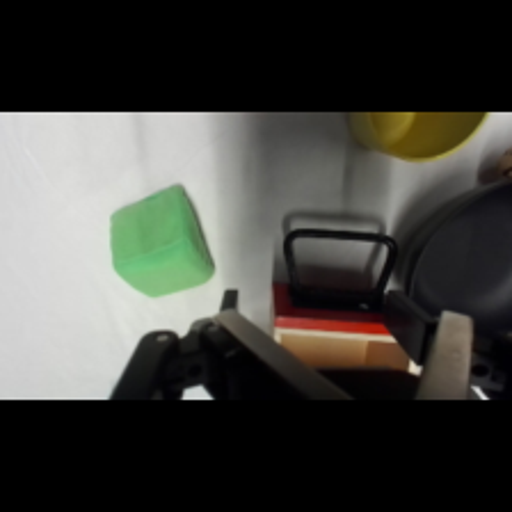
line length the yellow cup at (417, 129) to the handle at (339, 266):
14.2 centimeters
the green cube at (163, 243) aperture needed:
8.7 centimeters
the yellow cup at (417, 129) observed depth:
24.1 centimeters
